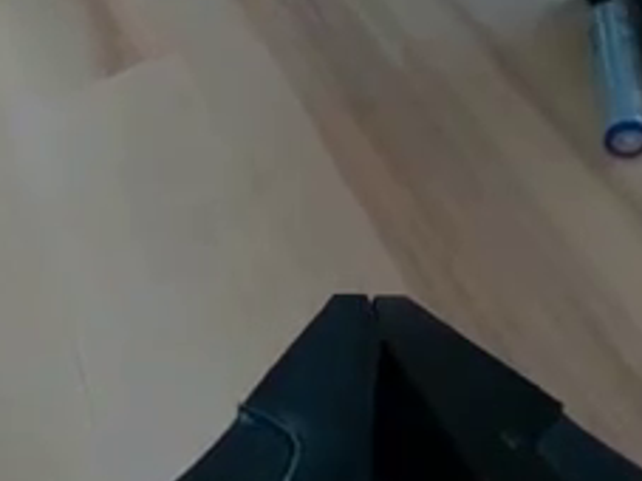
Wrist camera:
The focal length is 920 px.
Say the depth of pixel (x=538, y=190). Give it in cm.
20.1 cm
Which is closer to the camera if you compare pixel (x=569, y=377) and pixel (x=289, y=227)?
pixel (x=569, y=377)
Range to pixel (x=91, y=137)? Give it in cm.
23.3 cm
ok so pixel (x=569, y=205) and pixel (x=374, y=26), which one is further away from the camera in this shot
pixel (x=374, y=26)
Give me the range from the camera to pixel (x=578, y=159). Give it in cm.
20.5 cm
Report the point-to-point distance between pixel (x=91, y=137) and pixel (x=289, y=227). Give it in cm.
6.4 cm
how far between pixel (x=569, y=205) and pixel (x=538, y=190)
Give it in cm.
0.7 cm
